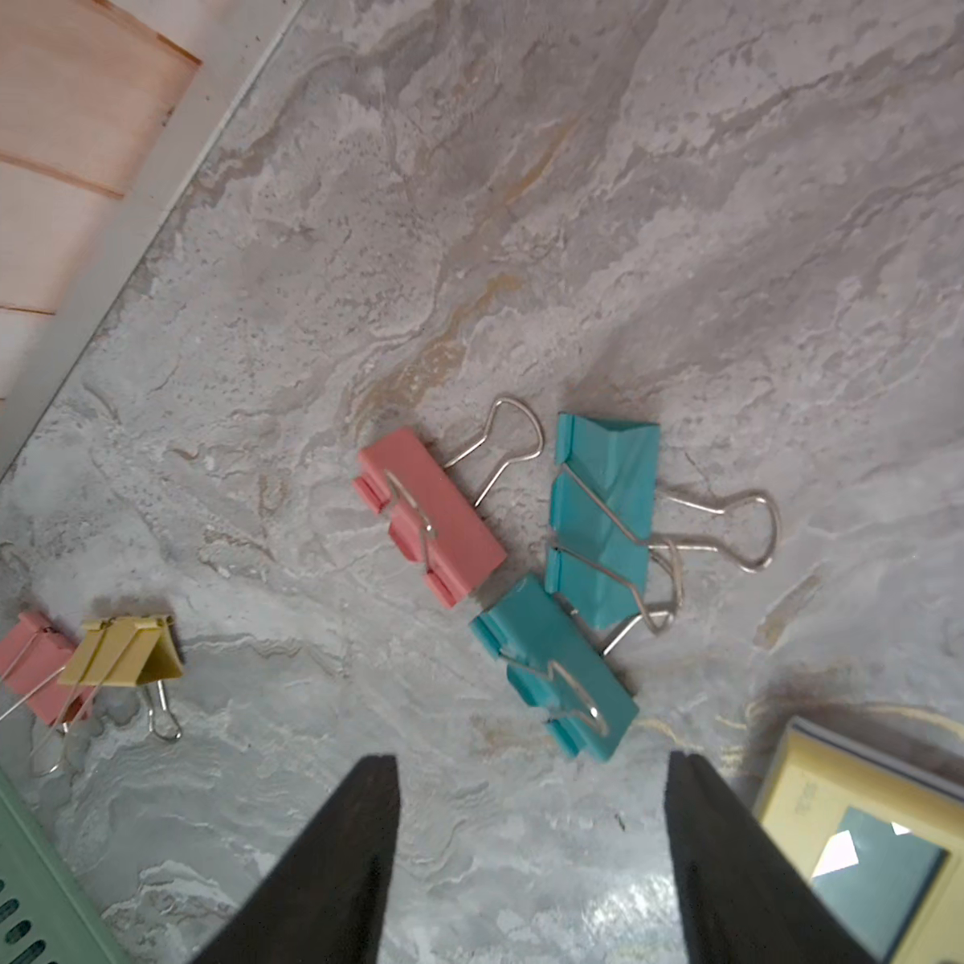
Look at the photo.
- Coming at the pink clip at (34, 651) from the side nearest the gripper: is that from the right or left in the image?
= right
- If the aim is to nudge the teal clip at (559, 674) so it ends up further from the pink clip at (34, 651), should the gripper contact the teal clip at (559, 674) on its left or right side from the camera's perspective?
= left
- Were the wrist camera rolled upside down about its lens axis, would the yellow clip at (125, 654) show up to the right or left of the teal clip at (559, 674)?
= right
